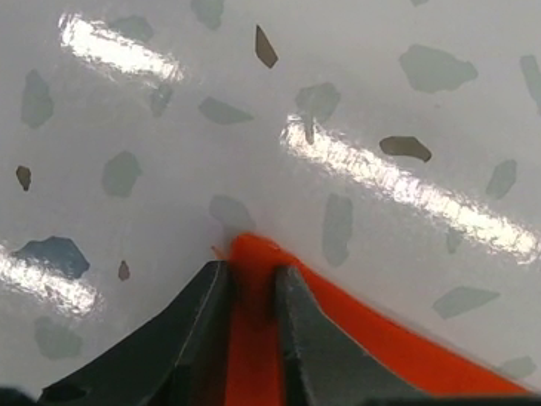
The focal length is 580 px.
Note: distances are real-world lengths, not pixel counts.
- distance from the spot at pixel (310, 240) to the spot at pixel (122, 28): 7 cm
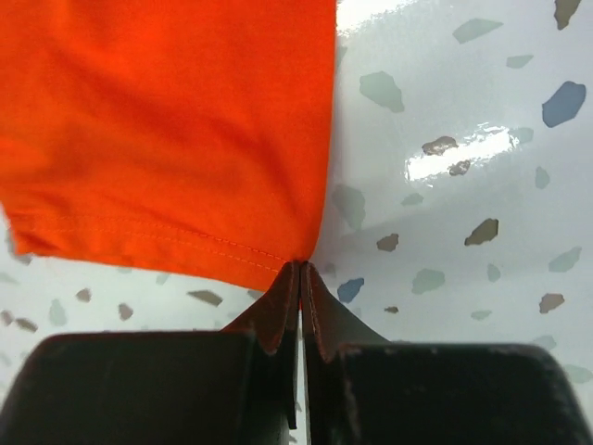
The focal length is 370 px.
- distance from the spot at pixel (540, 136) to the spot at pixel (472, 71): 4 cm
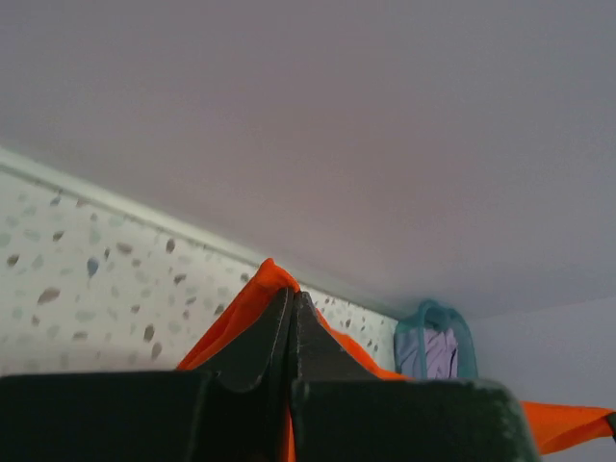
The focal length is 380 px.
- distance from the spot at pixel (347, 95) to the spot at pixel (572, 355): 79 cm
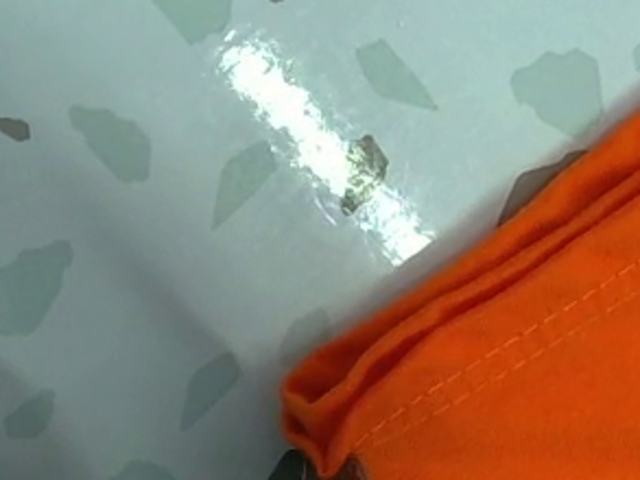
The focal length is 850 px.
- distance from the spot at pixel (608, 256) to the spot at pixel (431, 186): 3 cm
